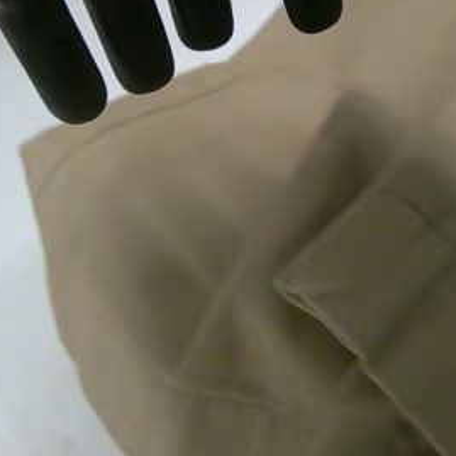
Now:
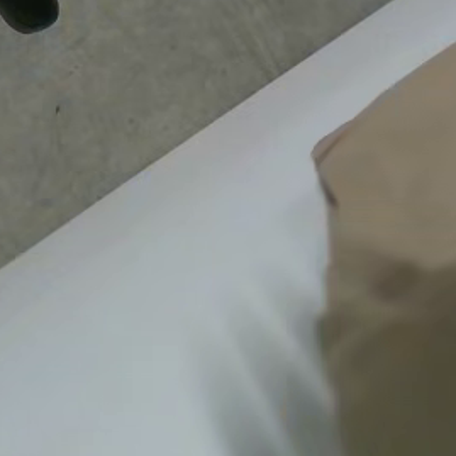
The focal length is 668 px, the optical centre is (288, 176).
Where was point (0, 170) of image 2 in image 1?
out of view
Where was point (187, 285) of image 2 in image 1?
[42, 110]
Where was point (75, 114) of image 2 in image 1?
out of view
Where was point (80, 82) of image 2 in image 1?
out of view
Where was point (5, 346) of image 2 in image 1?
out of view
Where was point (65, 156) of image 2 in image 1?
out of view
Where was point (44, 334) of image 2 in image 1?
out of view
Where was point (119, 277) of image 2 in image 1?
out of view
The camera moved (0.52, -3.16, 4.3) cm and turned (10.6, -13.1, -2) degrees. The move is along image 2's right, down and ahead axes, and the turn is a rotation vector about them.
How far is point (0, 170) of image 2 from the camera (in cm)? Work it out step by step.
In image 1: out of view, so can't triangulate
Estimated depth ~ 65.6 cm
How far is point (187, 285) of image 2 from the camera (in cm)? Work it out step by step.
In image 1: (42, 110)
Lens distortion: small
Corrected for the turn = (42, 110) rotated by (-10.6, 13.1, 2) degrees = (205, 229)
Shift in y = 229 - 285 = -56 px
Pixels from centre = 229 - 176 = 53 px
Depth = (focal length * move down - pixels from centre * move ahead) / shift = (668 * (-3.16) - 53 * 4.3) / (-56) = (-2110.88 - 227.9) / (-56) = -2338.78 / (-56) = 41.8 cm
